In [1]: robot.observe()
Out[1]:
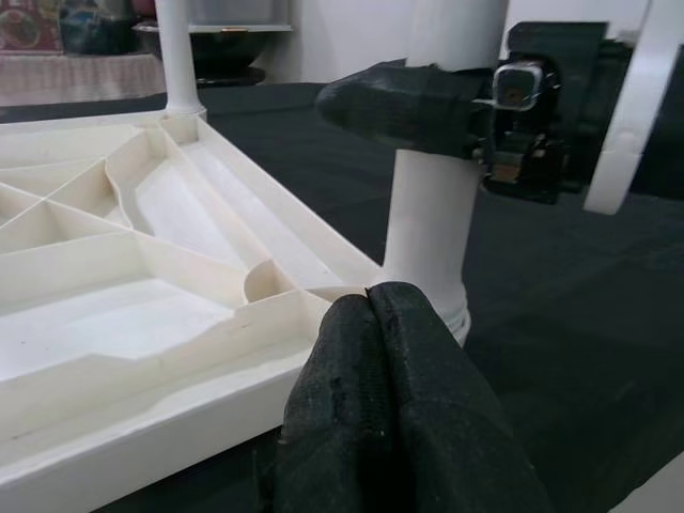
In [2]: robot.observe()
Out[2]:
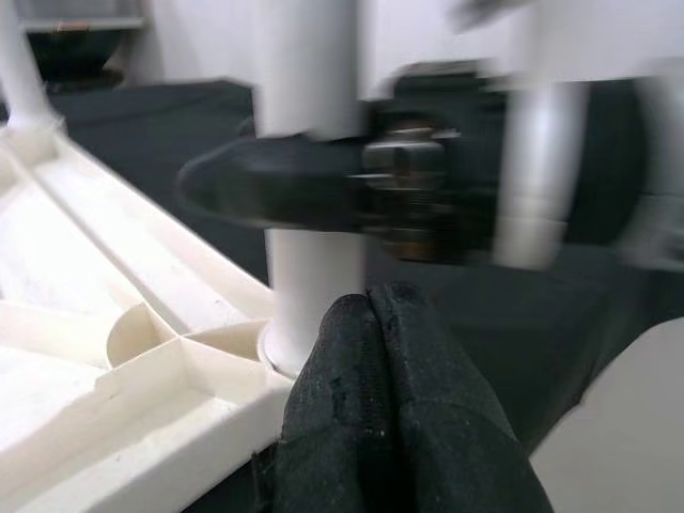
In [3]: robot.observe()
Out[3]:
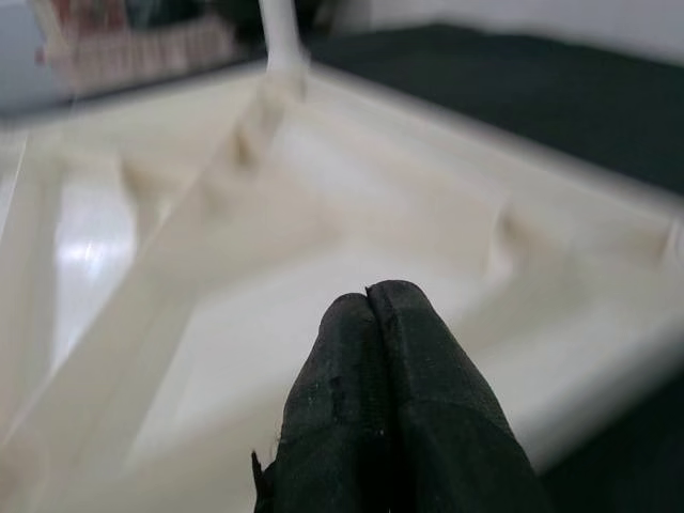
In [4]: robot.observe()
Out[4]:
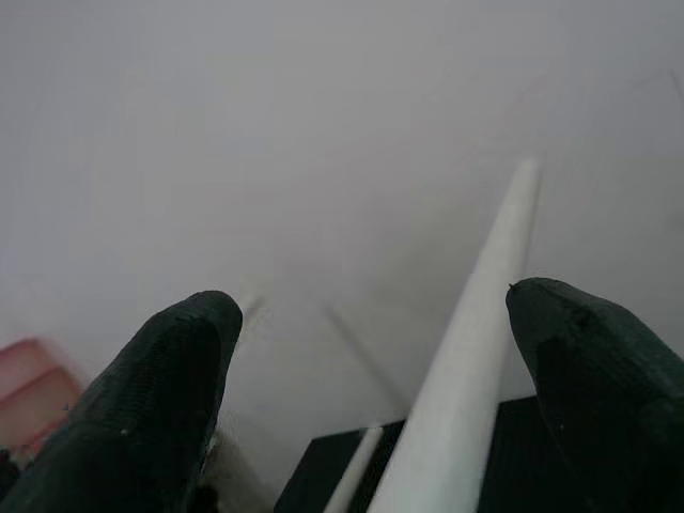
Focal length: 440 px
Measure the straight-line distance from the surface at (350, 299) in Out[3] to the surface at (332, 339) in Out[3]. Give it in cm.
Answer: 1.5 centimeters.
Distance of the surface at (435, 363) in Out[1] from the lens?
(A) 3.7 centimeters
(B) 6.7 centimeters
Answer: (B) 6.7 centimeters
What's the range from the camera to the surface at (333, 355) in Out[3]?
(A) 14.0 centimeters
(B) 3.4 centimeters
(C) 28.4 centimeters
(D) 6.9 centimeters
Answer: (D) 6.9 centimeters
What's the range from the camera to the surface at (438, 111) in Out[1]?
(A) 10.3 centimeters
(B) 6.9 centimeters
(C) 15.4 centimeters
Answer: (C) 15.4 centimeters
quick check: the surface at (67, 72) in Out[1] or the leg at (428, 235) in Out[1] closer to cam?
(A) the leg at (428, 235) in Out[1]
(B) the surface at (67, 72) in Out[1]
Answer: (A) the leg at (428, 235) in Out[1]
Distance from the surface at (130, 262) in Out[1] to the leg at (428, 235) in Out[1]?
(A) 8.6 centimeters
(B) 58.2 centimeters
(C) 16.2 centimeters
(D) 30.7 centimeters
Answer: (C) 16.2 centimeters
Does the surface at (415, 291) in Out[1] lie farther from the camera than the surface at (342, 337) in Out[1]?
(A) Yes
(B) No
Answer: (A) Yes
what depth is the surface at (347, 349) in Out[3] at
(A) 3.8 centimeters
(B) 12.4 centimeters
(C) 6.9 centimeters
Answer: (C) 6.9 centimeters
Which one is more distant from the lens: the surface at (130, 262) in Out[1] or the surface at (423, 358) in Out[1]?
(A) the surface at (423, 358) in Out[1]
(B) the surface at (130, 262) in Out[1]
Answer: (B) the surface at (130, 262) in Out[1]
